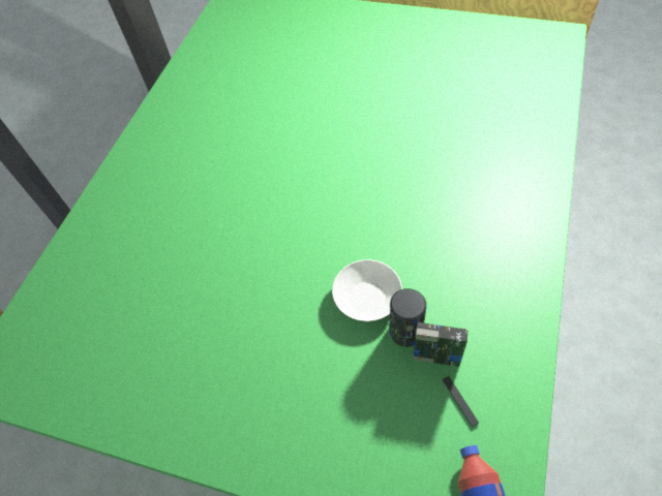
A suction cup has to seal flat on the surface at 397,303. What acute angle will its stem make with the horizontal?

Approx. 88°

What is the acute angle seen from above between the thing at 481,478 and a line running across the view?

Approx. 80°

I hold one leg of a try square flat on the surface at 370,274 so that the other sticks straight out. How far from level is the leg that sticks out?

Approx. 48°

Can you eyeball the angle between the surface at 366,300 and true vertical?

Approx. 90°

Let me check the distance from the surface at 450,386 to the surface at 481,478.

Approx. 0.183 metres

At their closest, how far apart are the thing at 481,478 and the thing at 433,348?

Approx. 0.153 metres

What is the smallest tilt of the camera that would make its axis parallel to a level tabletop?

Approx. 57°

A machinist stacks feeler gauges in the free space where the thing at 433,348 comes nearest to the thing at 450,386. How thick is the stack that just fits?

Approx. 0.022 metres

